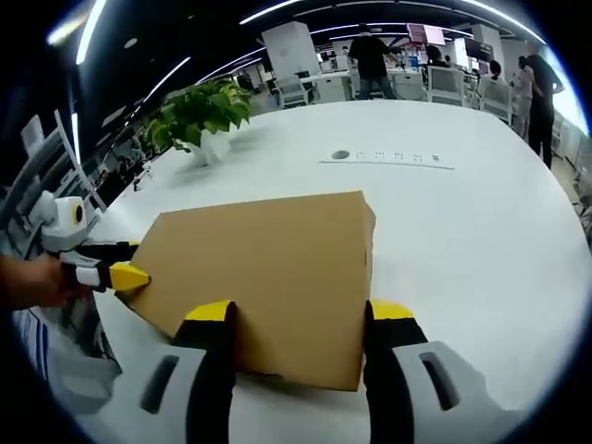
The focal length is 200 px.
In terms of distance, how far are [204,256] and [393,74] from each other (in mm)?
3038

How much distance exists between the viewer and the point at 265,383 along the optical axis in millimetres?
143

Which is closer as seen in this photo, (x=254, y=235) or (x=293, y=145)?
(x=254, y=235)

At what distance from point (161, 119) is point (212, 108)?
20.3cm

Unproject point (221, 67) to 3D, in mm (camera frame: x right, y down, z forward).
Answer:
(-2421, -4893, 4521)

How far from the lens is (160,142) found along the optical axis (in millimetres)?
500

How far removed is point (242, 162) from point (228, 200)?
0.597 ft

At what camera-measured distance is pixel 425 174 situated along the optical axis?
0.29 metres

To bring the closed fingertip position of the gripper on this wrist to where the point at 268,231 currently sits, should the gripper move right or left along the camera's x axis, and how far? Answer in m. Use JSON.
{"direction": "left", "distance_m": 0.034}

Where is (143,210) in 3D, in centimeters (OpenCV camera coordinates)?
(-57.4, -3.1, 56.8)

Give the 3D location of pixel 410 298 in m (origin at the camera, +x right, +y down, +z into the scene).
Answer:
(0.120, 0.084, 0.168)

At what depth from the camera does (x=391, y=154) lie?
36.8 centimetres

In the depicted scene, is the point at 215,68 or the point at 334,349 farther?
the point at 215,68

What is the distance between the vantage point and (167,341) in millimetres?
192

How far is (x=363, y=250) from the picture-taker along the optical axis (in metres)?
0.12

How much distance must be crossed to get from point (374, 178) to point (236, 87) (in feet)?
1.79

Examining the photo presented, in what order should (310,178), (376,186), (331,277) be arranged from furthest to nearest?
(310,178) → (376,186) → (331,277)

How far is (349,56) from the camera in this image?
1.88 meters

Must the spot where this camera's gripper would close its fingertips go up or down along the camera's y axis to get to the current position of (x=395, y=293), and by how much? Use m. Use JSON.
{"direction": "down", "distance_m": 0.025}

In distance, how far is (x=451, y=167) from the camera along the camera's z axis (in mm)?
286

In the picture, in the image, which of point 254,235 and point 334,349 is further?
point 254,235

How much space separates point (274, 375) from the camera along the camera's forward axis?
0.08 metres

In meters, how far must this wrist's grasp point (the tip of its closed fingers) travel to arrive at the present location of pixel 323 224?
0.06

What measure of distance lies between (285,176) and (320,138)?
7.67 inches

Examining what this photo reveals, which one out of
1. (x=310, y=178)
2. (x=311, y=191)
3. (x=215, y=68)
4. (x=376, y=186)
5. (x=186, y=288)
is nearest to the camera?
(x=186, y=288)

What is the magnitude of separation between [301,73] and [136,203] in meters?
5.06

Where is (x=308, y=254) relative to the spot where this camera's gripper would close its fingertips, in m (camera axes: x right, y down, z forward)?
(-0.003, -0.031, 0.001)
